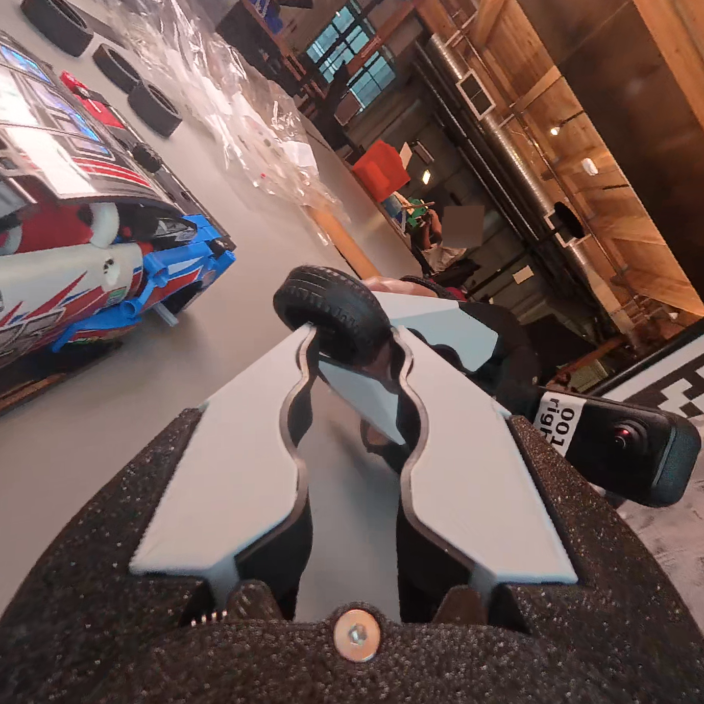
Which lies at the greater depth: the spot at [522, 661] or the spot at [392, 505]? the spot at [392, 505]
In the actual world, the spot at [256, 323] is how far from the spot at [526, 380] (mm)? 195 millimetres
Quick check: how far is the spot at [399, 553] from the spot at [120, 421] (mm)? 139 millimetres
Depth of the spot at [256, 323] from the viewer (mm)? 316 millimetres
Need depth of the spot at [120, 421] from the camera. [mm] 169 millimetres
